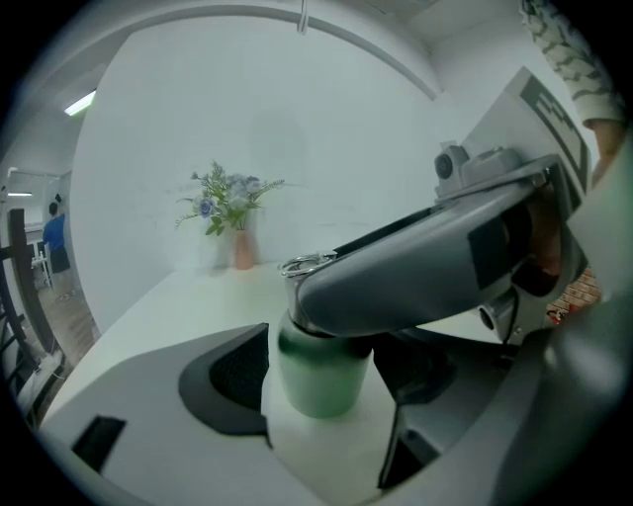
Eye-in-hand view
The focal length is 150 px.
The z-distance from the camera to the surface at (255, 366) is 8.1 cm.
In camera coordinates, the green bottle at (314, 387) has a depth of 9.4 cm.
The depth of the surface at (410, 179) exceeds that of the surface at (297, 325) by 67.4 cm.
From the camera's viewpoint, the farther of the surface at (333, 146) and the surface at (259, 146) is the surface at (333, 146).
The scene depth at the surface at (369, 203) is 66.9 cm.
